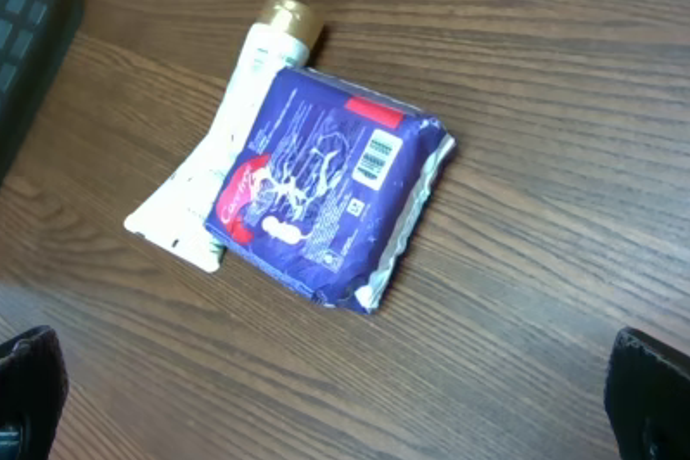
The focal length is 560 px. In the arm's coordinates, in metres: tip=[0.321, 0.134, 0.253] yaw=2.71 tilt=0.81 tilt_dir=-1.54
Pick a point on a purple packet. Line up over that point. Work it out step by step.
Purple packet: pixel (324, 192)
Spot straight below the gripper: (528, 324)
Error right in the image ≈ -0.105 m
Error up in the image ≈ 0.077 m
Image right, in the arm's axes = (cos(yaw), sin(yaw)) = (cos(2.71), sin(2.71)) = (-0.908, 0.418)
Image up, in the arm's axes = (-sin(yaw), cos(yaw)) = (-0.418, -0.908)
Move = error right · image right + error up · image up = -0.105 · (-0.908, 0.418) + 0.077 · (-0.418, -0.908) = (0.063, -0.114) m
Target = tip + move = (0.321, 0.134) + (0.063, -0.114) = (0.384, 0.020) m
Length of the move = √(0.063² + (-0.114)²) = 0.130 m
Lined up before the move (within 0.02 m)? 0.130 ≥ 0.02, so no
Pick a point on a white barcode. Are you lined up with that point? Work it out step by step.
White barcode: pixel (369, 173)
Spot straight below the gripper: (528, 324)
Error right in the image ≈ -0.076 m
Error up in the image ≈ 0.085 m
Image right, in the arm's axes = (cos(yaw), sin(yaw)) = (cos(2.71), sin(2.71)) = (-0.908, 0.418)
Image up, in the arm's axes = (-sin(yaw), cos(yaw)) = (-0.418, -0.908)
Move = error right · image right + error up · image up = -0.076 · (-0.908, 0.418) + 0.085 · (-0.418, -0.908) = (0.033, -0.109) m
Target = tip + move = (0.321, 0.134) + (0.033, -0.109) = (0.354, 0.025) m
Length of the move = √(0.033² + (-0.109)²) = 0.114 m
Lined up (within 0.02 m)? 0.114 ≥ 0.02, so no
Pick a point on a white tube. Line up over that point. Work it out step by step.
White tube: pixel (170, 217)
Spot straight below the gripper: (528, 324)
Error right in the image ≈ -0.241 m
Error up in the image ≈ 0.074 m
Image right, in the arm's axes = (cos(yaw), sin(yaw)) = (cos(2.71), sin(2.71)) = (-0.908, 0.418)
Image up, in the arm's axes = (-sin(yaw), cos(yaw)) = (-0.418, -0.908)
Move = error right · image right + error up · image up = -0.241 · (-0.908, 0.418) + 0.074 · (-0.418, -0.908) = (0.188, -0.168) m
Target = tip + move = (0.321, 0.134) + (0.188, -0.168) = (0.509, -0.034) m
Length of the move = √(0.188² + (-0.168)²) = 0.252 m
Lined up before the move (within 0.02 m)? 0.252 ≥ 0.02, so no
